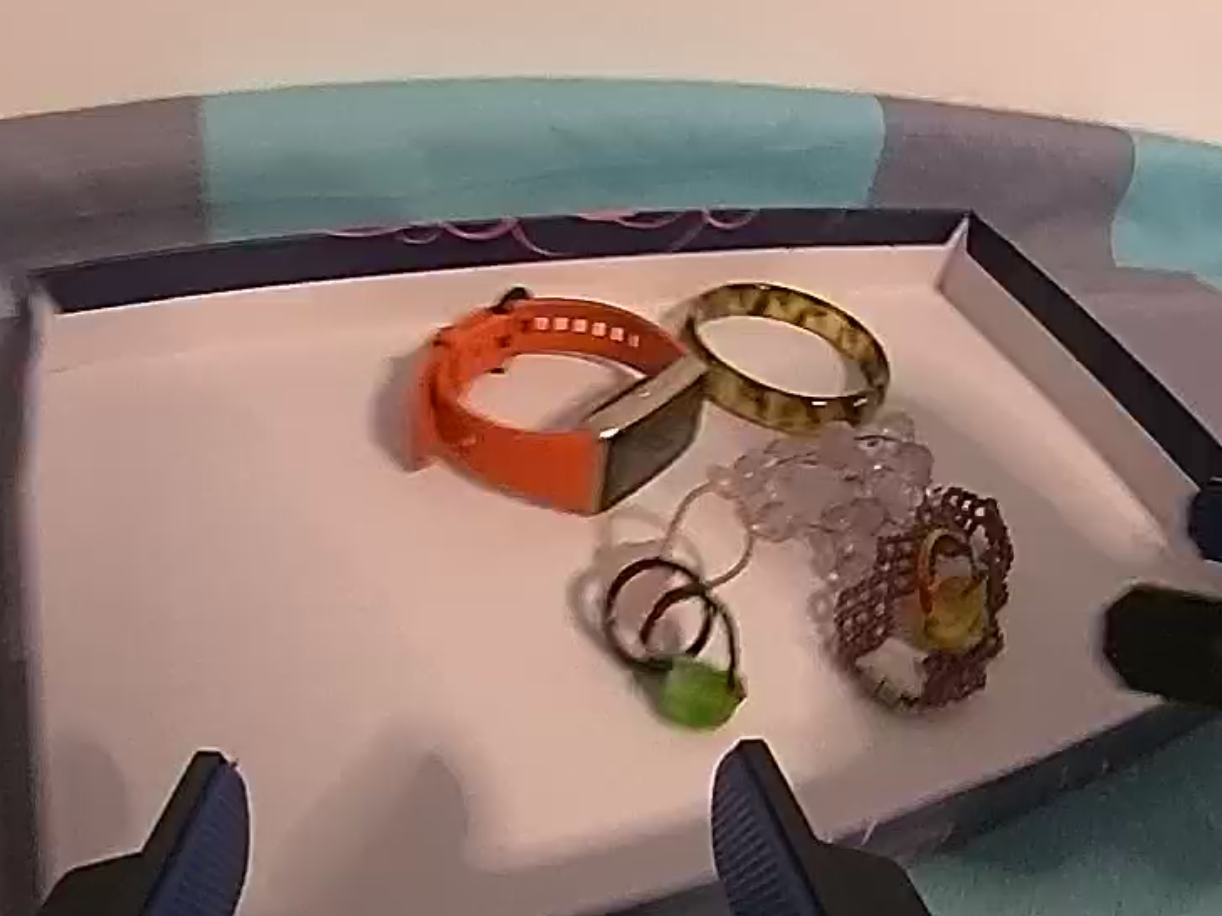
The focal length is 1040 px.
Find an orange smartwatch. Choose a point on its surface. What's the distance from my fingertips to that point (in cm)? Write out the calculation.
Where the fingertips would meet: pixel (474, 774), depth ~ 13.1 cm
Orange smartwatch: pixel (577, 471), depth ~ 22.2 cm
Forward = object depth - fingertip depth = 22.2 - 13.1 = 9.1 cm
Right of the fingertips ~ 2.2 cm
Down from the fingertips ~ -4.2 cm
Total distance = sqrt(forward**2 + right**2 + down**2) = sqrt(9.1**2 + 2.2**2 + (-4.2)**2) = 10.3 cm
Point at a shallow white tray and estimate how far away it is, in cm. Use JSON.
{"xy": [241, 577], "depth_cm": 20.9}
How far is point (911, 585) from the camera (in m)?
0.21
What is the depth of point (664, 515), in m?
0.23
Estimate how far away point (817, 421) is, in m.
0.26
